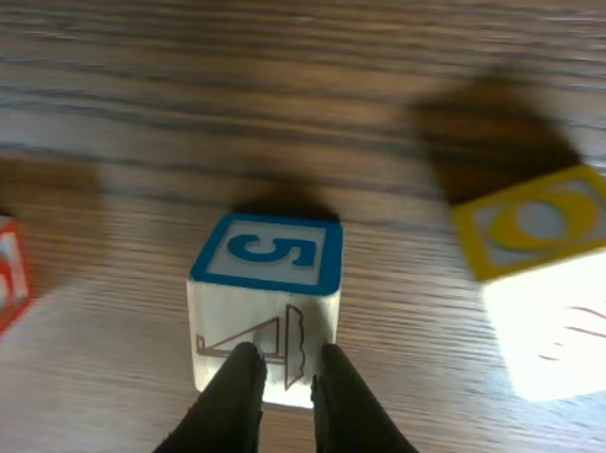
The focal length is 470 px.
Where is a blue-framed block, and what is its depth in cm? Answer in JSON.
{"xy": [326, 285], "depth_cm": 9.4}
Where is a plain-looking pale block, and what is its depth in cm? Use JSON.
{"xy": [561, 244], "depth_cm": 8.2}
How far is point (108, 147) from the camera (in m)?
0.117
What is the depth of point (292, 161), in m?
0.111
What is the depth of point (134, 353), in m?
0.145
